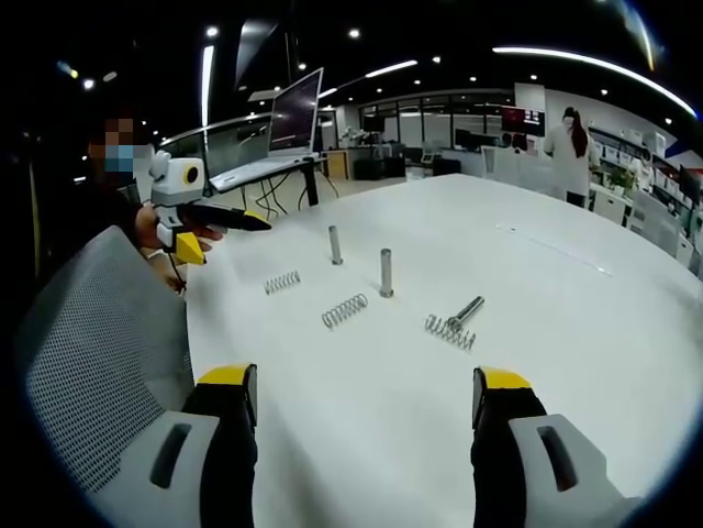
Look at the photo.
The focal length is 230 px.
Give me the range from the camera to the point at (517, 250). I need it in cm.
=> 34.9 cm
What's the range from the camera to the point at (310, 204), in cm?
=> 79.3 cm
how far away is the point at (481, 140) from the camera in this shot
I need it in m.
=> 4.166 m
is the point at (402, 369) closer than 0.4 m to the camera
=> yes
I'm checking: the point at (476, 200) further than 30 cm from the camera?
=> yes
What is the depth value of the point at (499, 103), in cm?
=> 376.0 cm
